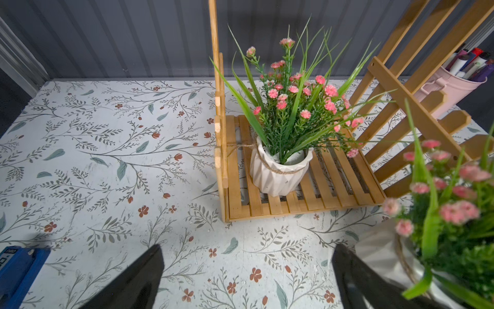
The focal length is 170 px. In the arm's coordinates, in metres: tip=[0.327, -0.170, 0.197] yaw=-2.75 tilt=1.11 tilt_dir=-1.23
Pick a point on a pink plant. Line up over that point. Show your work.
Pink plant: pixel (419, 188)
Spot straight below the gripper: (234, 276)
Gap right in the image ≈ 0.165 m
Gap up in the image ≈ 0.055 m
Image right, in the arm's axes = (cos(yaw), sin(yaw)) = (cos(-2.75), sin(-2.75)) = (-0.924, -0.382)
Image up, in the arm's axes = (-sin(yaw), cos(yaw)) = (0.382, -0.924)
Move = gap right × image right + gap up × image up = 0.165 × (-0.924, -0.382) + 0.055 × (0.382, -0.924) = (-0.131, -0.114) m
Goal = tip + move = (0.327, -0.170) + (-0.131, -0.114) = (0.196, -0.284) m
Distance to move = √((-0.131)² + (-0.114)²) = 0.174 m
Lined up before moving (within 0.02 m)? 0.174 ≥ 0.02, so no
